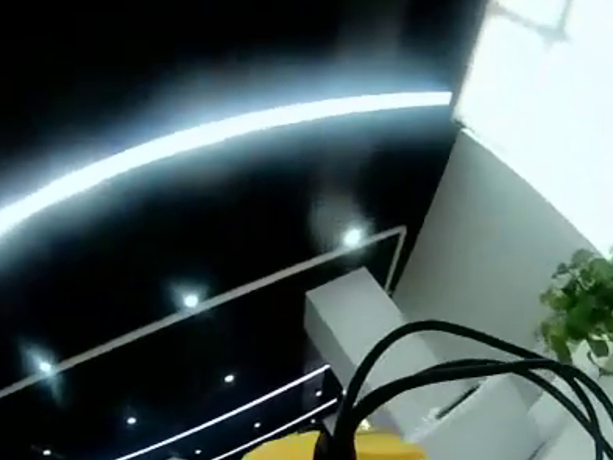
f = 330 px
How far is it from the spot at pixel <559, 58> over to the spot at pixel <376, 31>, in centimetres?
137.3 centimetres

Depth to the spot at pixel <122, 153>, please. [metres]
1.463 metres

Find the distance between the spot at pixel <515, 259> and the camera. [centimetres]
259.1 centimetres

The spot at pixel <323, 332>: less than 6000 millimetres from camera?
Yes

